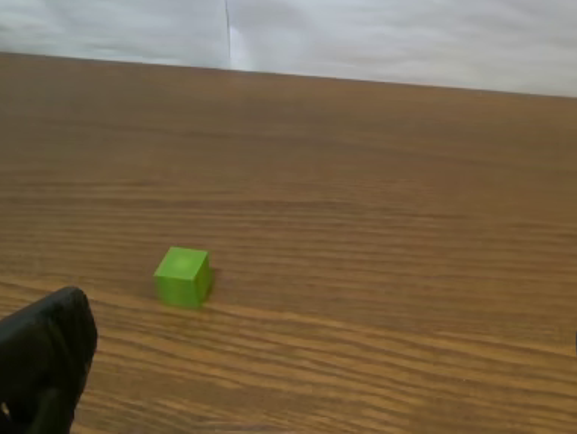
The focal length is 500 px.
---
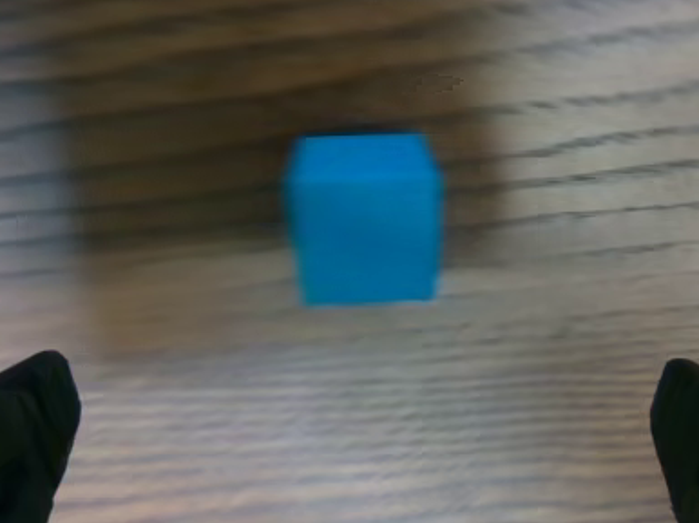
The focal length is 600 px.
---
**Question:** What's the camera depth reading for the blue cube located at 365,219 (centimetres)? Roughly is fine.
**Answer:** It's 10 centimetres away.

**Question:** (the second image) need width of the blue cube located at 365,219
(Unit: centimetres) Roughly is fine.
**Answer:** Approximately 3 centimetres.

